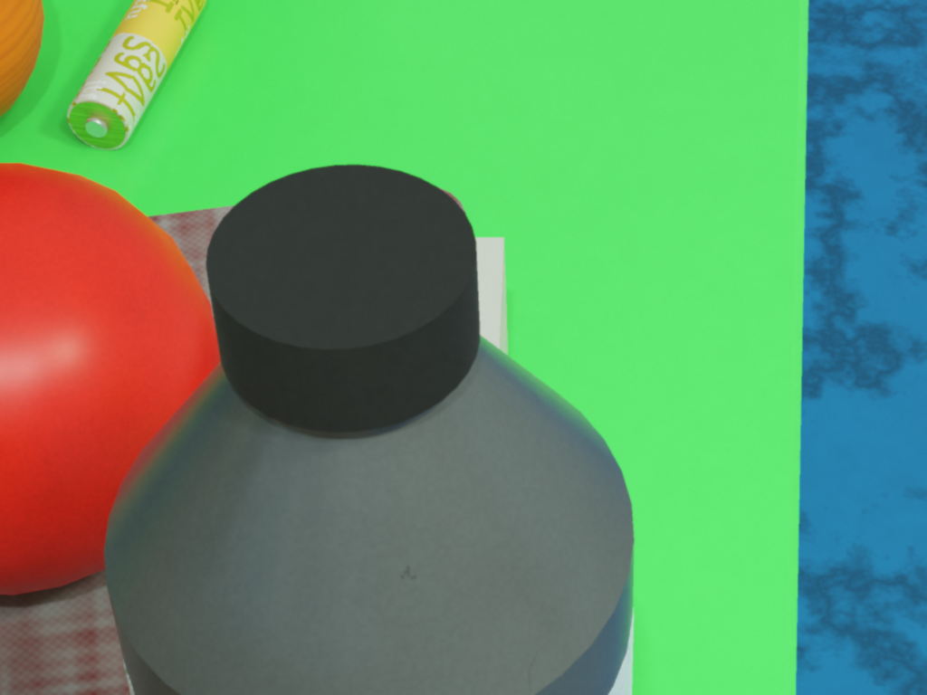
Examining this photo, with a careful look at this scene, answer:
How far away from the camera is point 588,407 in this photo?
17.95 inches

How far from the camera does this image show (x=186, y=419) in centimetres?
28.3

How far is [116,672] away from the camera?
1.357 ft

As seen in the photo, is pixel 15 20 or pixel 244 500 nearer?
pixel 244 500

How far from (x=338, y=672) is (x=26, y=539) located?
0.134 metres

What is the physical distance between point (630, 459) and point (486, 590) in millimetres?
177

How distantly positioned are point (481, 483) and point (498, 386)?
0.013 m

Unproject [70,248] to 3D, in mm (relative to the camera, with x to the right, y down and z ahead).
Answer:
(-65, -16, 391)

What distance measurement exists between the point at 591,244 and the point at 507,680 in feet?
0.734

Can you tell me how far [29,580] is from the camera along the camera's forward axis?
401mm

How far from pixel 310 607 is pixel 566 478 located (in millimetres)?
36

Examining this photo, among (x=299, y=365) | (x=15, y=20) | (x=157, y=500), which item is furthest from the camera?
(x=15, y=20)

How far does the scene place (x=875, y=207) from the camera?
5.418 feet

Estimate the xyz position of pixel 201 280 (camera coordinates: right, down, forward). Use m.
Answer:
(-0.054, -0.014, 0.483)

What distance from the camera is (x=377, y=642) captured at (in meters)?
0.269

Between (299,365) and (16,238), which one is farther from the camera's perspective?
(16,238)

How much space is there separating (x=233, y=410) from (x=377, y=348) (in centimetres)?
2.7

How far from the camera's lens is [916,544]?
143.7cm

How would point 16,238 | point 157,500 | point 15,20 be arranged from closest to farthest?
point 157,500 < point 16,238 < point 15,20

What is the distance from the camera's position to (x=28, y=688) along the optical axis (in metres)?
0.412

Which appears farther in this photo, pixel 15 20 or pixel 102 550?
pixel 15 20

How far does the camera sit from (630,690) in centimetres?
31.1

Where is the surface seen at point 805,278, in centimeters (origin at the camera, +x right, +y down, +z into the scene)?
(23.2, -4.7, 160.4)
